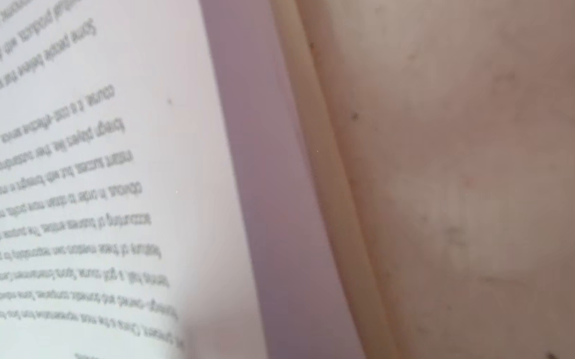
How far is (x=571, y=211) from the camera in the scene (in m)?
0.07

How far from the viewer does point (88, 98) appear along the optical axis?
0.10m

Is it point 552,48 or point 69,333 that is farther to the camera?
point 69,333

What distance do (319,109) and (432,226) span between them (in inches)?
1.04

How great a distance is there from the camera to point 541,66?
0.07m

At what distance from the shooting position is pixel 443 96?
3.01 inches

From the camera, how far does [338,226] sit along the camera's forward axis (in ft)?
0.30

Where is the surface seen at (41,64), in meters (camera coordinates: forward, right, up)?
(0.103, -0.058, 0.025)

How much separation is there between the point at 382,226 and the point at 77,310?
9.0 cm

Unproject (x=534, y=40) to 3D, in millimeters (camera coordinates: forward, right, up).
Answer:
(69, 33, 18)

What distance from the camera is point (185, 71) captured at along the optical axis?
0.09 meters

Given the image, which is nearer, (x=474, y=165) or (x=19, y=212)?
(x=474, y=165)

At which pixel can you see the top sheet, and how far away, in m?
[18, 93], 0.109 m

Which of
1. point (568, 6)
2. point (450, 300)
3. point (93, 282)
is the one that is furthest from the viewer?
point (93, 282)

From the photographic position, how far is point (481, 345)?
89 mm

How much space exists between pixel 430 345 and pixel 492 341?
0.41 inches

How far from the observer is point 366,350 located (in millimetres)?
99

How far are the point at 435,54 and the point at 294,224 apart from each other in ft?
0.13
